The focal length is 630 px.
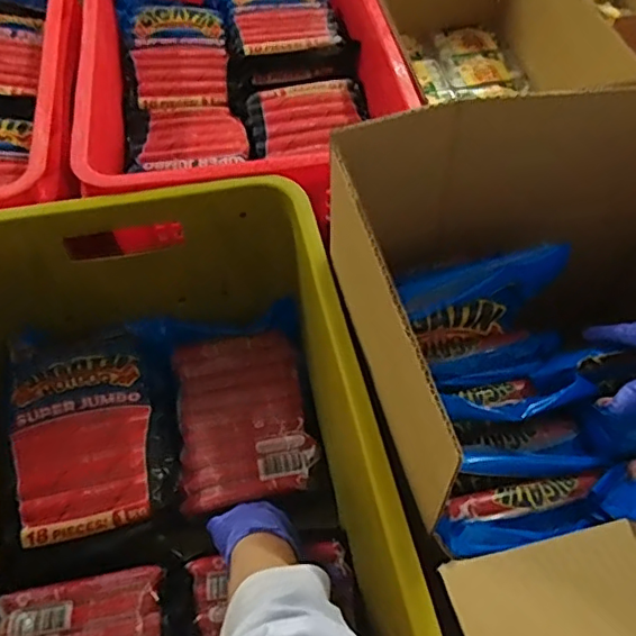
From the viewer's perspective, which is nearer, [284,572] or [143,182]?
[284,572]

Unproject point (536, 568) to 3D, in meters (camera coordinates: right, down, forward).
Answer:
(0.138, 0.158, 0.396)

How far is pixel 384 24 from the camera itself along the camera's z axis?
0.733 metres

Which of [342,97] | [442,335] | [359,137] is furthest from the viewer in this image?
[342,97]

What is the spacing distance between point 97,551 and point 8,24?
2.345ft

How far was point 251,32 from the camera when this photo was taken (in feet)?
2.743

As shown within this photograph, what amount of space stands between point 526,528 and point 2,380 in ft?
1.730

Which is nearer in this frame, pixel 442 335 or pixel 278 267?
pixel 442 335

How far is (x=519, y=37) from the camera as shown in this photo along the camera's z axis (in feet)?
3.146

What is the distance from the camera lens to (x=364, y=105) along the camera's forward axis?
2.633ft

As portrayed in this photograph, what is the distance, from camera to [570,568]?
1.294ft

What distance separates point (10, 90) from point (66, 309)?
33.9cm

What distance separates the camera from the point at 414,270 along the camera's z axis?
0.595m

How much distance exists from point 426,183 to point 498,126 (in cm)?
7.3

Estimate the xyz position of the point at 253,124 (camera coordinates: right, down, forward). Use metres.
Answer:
(-0.079, -0.237, 0.767)

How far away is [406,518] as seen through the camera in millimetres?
408

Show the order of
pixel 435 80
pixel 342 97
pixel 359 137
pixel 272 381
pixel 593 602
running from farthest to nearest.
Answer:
pixel 435 80 → pixel 342 97 → pixel 272 381 → pixel 359 137 → pixel 593 602

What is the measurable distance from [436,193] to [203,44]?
0.488 meters

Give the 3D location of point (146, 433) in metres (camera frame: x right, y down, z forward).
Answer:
(-0.170, 0.114, 0.621)

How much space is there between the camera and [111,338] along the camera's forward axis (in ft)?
2.246

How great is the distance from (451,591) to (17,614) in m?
0.395

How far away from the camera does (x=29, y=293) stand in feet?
2.083

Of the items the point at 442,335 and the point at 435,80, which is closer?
the point at 442,335
